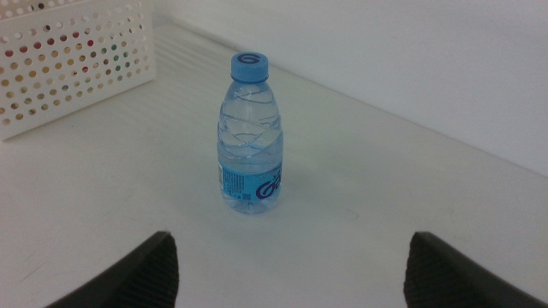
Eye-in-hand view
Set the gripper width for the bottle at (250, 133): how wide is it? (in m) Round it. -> around 0.06 m
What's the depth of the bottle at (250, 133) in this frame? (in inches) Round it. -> around 14 in
